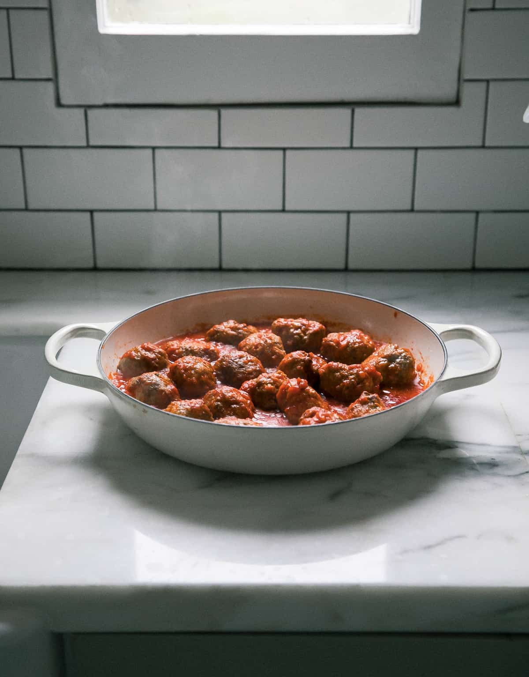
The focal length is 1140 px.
[request] Checking: how far is the skillet handle at (469, 376) from my camera right now? Report lengths in feet. Answer in a sentence.
[reply] I'd estimate 3.1 ft.
[request] In terms of distance from the camera, does the meatball at (348, 381) exceed the gray subway tile at (423, 123)? True or false?
[reply] False
[request] How far do you reckon the gray subway tile at (423, 123) is from the skillet handle at (469, 376)? Report lengths in feet. Tell me briefly.
[reply] Close to 1.6 ft.
[request] Pixel (422, 504) is how far from the camera? Report lengths in feet. Tell me briefly.
[reply] 2.9 ft from the camera.
[request] How far is pixel (20, 118) from where the picture was taken? Report lengths in feet. Tell me briefly.
[reply] 4.3 ft.
[request] Depth reading at pixel (426, 301)? Report lengths in feet. Tell me briefly.
[reply] 4.2 ft or so.
[request] How far off is pixel (184, 42) from whoever took this picture? Report lengths in feet. Tell me briefly.
[reply] Maybe 4.2 ft.
[request] distance from pixel (20, 118) to the meatball at (348, 381)? Report lengths in feet. Answer in a sentence.
[reply] It's about 1.9 ft.
